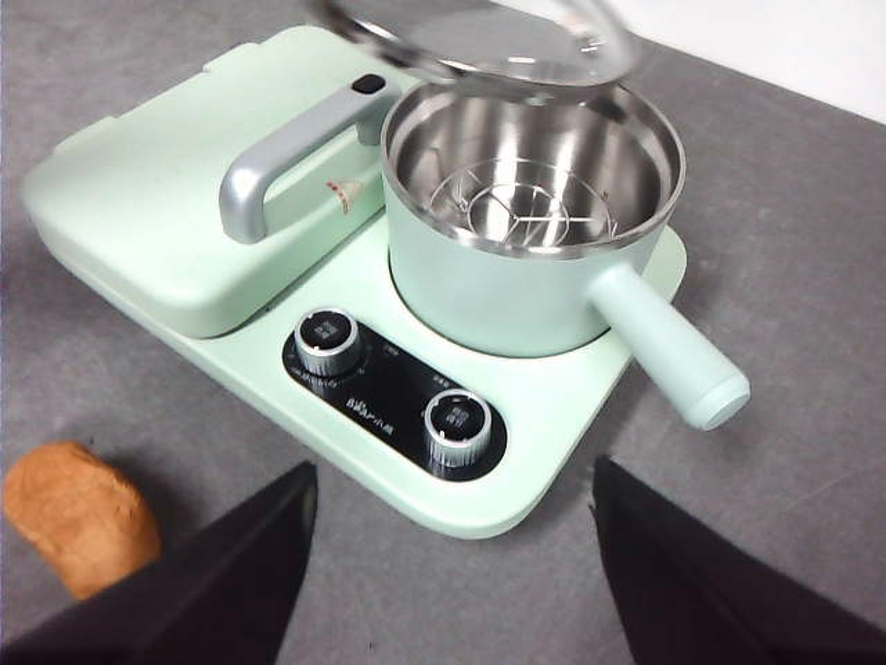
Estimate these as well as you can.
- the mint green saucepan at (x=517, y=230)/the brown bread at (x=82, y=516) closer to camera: the brown bread
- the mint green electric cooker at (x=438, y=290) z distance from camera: 12.8 in
